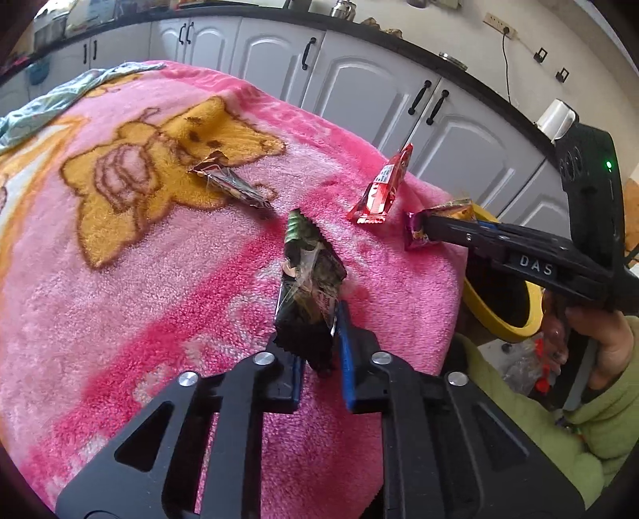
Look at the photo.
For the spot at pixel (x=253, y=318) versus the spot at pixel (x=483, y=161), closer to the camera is the spot at pixel (x=253, y=318).
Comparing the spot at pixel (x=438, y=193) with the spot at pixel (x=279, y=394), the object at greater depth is the spot at pixel (x=438, y=193).
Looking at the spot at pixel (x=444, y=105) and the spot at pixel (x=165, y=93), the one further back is the spot at pixel (x=444, y=105).
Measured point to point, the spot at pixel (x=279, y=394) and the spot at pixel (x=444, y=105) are 78 cm apart.
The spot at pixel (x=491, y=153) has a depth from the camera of 56 cm.
